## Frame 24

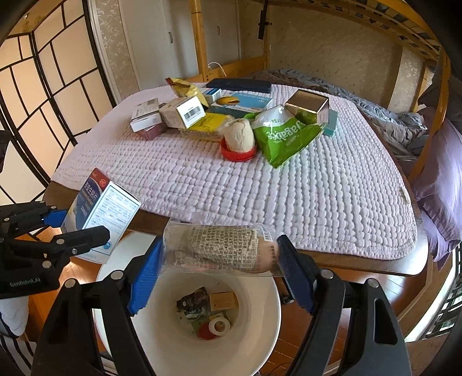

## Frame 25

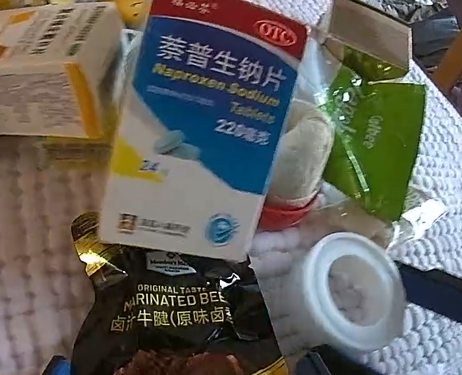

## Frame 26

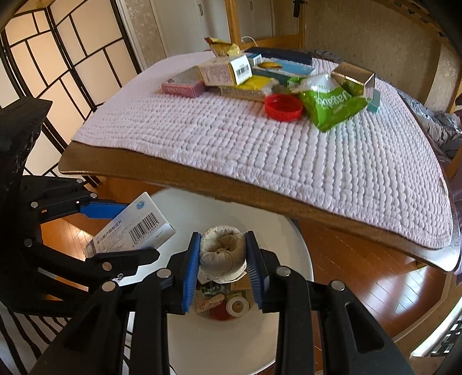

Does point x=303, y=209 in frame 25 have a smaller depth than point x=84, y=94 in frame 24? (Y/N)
Y
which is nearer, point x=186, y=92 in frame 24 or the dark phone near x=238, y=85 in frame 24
point x=186, y=92 in frame 24
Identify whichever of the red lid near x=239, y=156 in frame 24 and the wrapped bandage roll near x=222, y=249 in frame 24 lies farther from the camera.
the red lid
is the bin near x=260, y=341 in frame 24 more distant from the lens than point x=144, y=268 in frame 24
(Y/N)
Y
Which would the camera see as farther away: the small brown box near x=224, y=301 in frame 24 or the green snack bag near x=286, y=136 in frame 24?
the small brown box
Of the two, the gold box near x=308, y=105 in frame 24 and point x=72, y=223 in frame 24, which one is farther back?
the gold box near x=308, y=105 in frame 24
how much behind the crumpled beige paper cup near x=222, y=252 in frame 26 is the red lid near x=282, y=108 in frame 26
9.6cm
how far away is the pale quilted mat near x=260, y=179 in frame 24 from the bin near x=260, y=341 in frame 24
22.2cm
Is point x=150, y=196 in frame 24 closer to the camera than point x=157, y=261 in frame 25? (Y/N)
N
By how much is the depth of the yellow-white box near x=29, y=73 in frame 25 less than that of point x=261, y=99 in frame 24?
17.2cm
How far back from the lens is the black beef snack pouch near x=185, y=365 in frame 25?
10.6cm
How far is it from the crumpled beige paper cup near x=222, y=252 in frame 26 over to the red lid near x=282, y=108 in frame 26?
18.0cm
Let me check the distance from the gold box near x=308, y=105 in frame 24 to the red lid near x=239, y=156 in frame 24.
12.2cm
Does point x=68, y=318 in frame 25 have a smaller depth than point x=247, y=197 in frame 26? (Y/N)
Y
